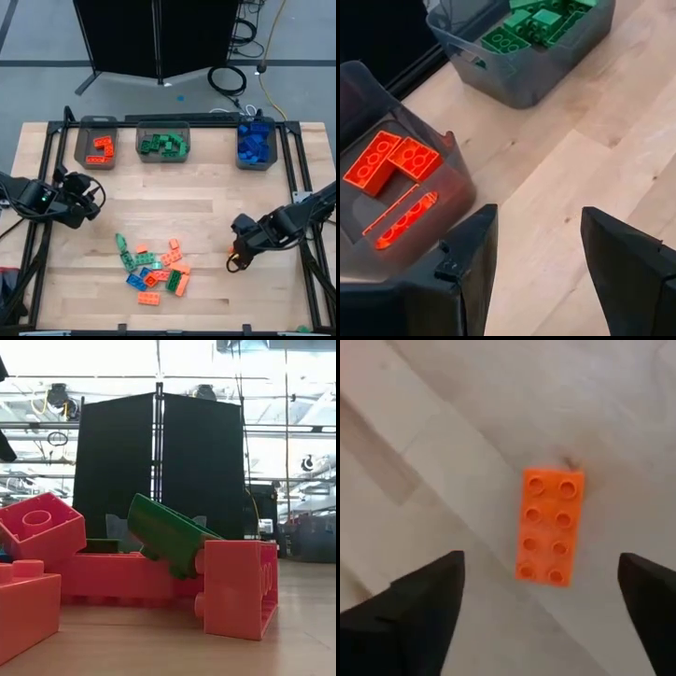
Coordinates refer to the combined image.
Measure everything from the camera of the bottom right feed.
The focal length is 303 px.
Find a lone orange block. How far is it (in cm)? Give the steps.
Location: (550, 527)
Opposite edges: (545, 583), (554, 469)
Span in pixels = √((554 - 545)² + (583 - 469)²) = 114 px
Actual span ≈ 6.0 cm
Distance = focal length · actual span / span in pixels = 303 · 6.0 / 114 = 15.9 cm
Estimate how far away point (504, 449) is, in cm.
17.6
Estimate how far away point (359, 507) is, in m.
0.20
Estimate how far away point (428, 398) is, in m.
0.18
